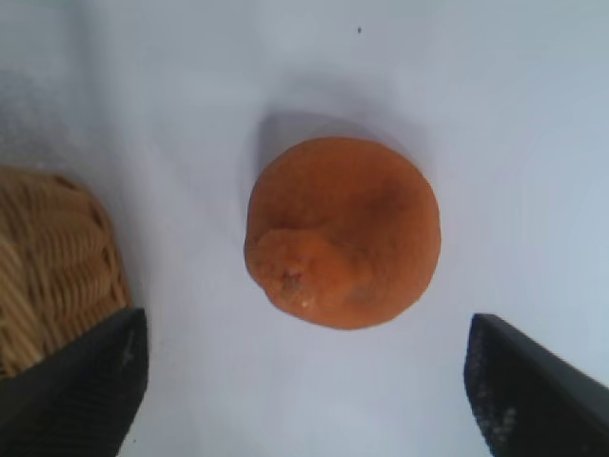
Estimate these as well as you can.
distance between the surface at (528, 174) and the surface at (293, 422): 17.4 cm
measured depth of the surface at (347, 121): 21.7 cm
sensor-to-surface at (293, 169) distance: 19.6 cm
depth reading for the surface at (293, 422): 26.6 cm
closest to lens, the surface at (528, 174) or the surface at (332, 431): the surface at (528, 174)
camera depth of the surface at (102, 185): 26.2 cm
the surface at (246, 387) depth (from camera): 27.0 cm
